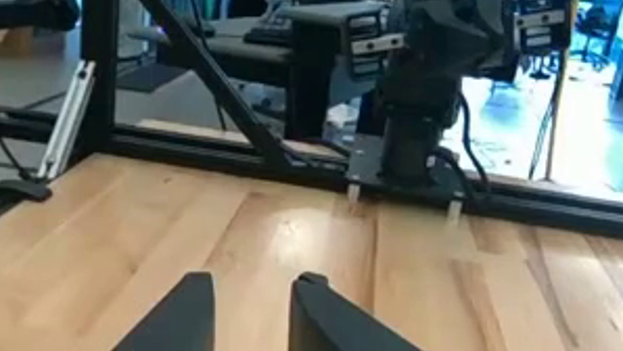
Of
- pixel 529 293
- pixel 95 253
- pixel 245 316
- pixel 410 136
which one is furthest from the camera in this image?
pixel 410 136

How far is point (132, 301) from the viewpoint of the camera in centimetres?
47.3

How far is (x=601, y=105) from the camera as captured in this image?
18.634 ft

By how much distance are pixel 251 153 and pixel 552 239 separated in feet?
1.09

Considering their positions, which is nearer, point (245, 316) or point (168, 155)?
point (245, 316)

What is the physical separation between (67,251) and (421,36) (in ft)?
1.11

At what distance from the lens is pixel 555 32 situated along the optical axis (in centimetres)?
60.7

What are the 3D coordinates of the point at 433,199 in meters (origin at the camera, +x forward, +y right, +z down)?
(0.757, 0.126, 0.027)

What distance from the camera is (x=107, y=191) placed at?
66.9cm

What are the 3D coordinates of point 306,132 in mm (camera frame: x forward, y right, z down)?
(1294, -16, -79)

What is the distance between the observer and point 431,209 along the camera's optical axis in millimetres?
763

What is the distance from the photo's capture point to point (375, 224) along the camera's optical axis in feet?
2.28

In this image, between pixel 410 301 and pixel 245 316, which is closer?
pixel 245 316

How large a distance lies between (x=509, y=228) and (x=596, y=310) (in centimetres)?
16.6

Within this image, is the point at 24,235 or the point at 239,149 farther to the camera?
the point at 239,149

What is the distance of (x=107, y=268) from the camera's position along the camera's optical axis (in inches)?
20.17

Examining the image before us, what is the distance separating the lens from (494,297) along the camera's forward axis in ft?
1.89

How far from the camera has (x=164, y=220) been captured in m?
0.62

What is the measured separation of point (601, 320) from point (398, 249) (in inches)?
6.68

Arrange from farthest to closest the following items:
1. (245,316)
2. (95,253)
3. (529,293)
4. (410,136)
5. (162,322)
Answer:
(410,136) → (529,293) → (95,253) → (245,316) → (162,322)

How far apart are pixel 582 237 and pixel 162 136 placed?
0.47 meters

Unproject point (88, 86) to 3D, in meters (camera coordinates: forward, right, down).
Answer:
(0.742, -0.252, -0.101)

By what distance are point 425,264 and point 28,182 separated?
1.262 ft
